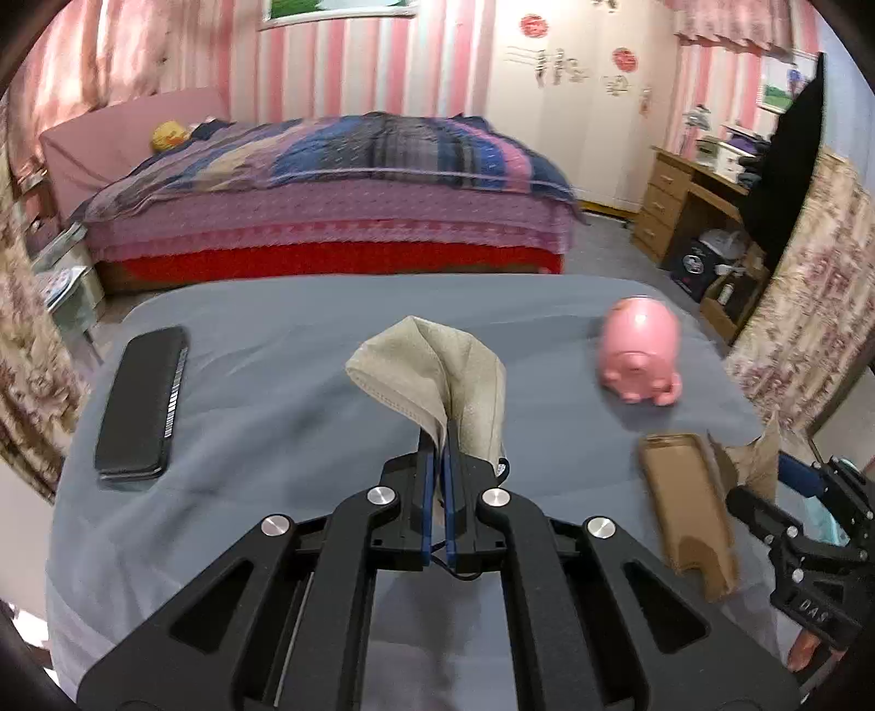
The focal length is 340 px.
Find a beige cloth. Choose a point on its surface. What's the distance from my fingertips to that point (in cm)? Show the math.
Where the fingertips would meet: pixel (436, 436), depth ≈ 13.1 cm
Beige cloth: pixel (424, 368), depth ≈ 12.8 cm
Ahead = object depth - fingertip depth = 12.8 - 13.1 = -0.3 cm
Right of the fingertips ≈ -0.5 cm
Down from the fingertips ≈ -2.7 cm
Total distance = √(ahead² + right² + down²) = √((-0.3)² + (-0.5)² + (-2.7)²) = 2.8 cm
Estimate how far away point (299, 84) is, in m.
2.03
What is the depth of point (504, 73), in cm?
169.3
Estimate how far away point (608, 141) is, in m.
2.01
